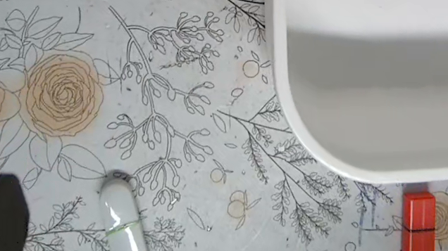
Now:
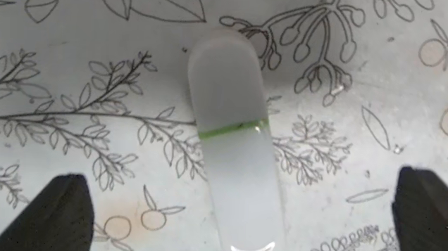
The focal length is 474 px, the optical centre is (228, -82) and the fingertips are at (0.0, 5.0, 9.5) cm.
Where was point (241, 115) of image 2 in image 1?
[126, 220]
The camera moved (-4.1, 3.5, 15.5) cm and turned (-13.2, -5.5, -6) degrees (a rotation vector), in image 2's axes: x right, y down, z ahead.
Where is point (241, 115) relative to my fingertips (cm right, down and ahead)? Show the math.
Match in image 1: (126, 220)
Lens distortion: small
Corrected for the turn = (126, 220) rotated by (13.2, 5.5, 6) degrees = (159, 72)
Parallax in x = 159 - 241 = -82 px
Pixels from centre = 159 - 228 = -69 px
Depth = (focal length * move right - pixels from centre * move ahead) / parallax = (474 * (-4.1) - (-69) * 15.5) / (-82) = (-1943.4 - (-1069.5)) / (-82) = -873.9 / (-82) = 10.7 cm
Right of the camera: about 0.3 cm
Down from the camera: about 4.1 cm
Offset = (right, down, depth) - fingertips = (0.3, 4.1, 10.7) - (0.0, 5.0, 9.5) = (0.3, -0.9, 1.2) cm
Between the fingers? maybe
